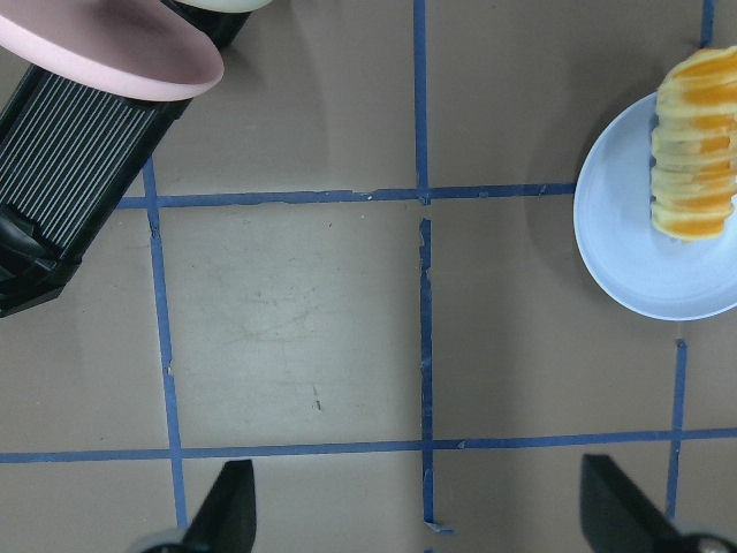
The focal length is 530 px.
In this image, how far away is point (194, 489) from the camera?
0.52m

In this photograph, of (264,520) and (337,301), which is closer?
(337,301)

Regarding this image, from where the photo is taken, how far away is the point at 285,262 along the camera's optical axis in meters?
0.48

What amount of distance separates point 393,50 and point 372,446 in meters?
0.36

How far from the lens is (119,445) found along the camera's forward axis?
51.1 centimetres

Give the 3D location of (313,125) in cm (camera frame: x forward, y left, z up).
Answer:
(46.2, 5.0, 13.3)

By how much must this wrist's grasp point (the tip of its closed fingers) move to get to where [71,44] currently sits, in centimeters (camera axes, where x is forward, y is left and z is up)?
(13.9, 18.1, 18.9)

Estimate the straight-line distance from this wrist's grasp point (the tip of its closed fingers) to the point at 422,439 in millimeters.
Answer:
368

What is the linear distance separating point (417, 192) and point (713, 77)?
23.9 centimetres

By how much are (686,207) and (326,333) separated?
32.3cm

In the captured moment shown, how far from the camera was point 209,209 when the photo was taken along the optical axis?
47.3 centimetres

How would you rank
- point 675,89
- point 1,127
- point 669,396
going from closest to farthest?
point 675,89
point 1,127
point 669,396

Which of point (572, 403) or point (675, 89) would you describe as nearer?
point (675, 89)

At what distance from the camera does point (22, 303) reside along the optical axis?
430 mm

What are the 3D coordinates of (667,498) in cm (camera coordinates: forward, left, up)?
(52.6, -29.2, -21.7)

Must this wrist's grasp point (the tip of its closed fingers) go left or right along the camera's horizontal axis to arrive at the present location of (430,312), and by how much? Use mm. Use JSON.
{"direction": "right", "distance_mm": 41}

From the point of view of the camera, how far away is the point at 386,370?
501mm

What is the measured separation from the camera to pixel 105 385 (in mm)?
500

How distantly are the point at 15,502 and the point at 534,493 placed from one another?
20.03 inches

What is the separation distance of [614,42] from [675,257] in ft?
0.65

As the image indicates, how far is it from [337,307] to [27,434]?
323 millimetres

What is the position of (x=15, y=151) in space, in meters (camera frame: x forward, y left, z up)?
(0.448, 0.300, 0.107)

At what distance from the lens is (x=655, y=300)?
48.1 centimetres

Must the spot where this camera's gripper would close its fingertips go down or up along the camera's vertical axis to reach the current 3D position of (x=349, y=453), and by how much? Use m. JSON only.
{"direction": "down", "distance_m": 0.111}

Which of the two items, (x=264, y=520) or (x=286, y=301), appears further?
(x=264, y=520)

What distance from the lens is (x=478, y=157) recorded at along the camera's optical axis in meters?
0.47

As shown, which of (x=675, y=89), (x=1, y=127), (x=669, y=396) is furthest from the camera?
(x=669, y=396)
